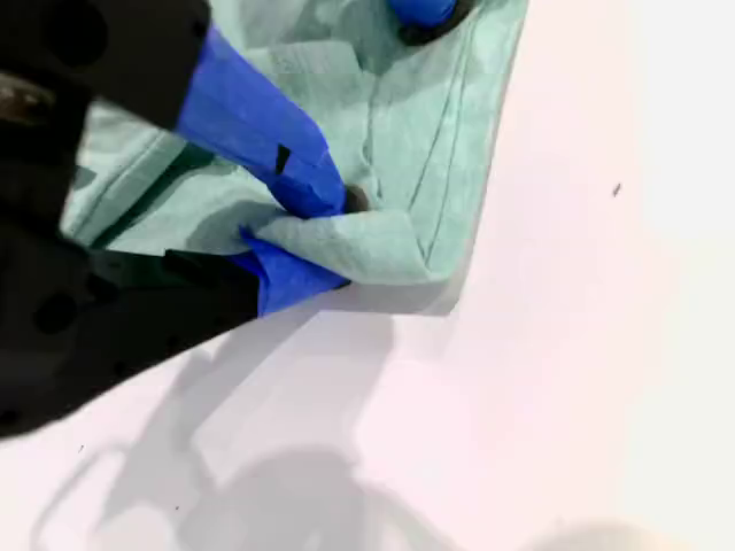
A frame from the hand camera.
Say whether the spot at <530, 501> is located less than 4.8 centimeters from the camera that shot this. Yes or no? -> no
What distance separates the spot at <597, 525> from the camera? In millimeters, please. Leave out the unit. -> 104
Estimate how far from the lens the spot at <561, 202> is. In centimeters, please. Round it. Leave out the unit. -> 13
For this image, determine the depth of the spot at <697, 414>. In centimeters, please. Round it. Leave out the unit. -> 10
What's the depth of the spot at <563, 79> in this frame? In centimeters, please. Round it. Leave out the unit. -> 14
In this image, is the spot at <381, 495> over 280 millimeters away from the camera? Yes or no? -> no
